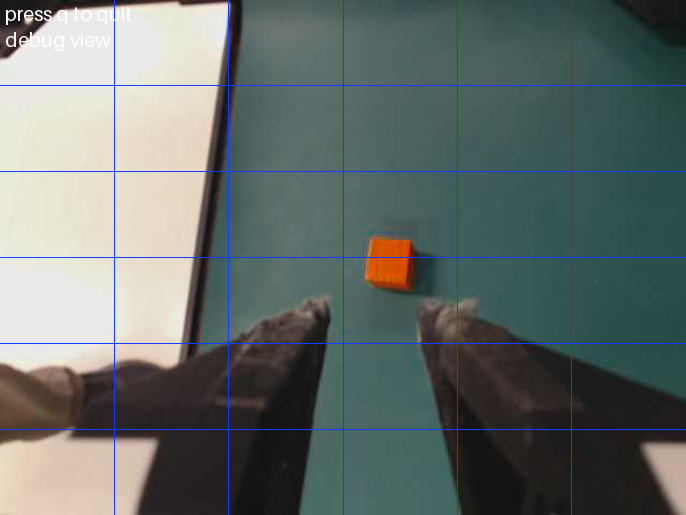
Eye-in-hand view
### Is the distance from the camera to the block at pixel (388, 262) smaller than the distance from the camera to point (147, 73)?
yes

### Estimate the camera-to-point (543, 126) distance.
The camera is 41.0 cm from point (543, 126).

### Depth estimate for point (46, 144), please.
Somewhere near 49.2 cm.

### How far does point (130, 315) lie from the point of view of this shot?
That's 45.7 cm.

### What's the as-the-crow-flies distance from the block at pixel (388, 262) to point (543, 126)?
The distance is about 12.3 cm.

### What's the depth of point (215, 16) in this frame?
Looks like 47.6 cm.

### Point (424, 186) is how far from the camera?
I'd estimate 42.2 cm.

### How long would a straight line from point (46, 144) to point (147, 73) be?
I get 8.8 cm.

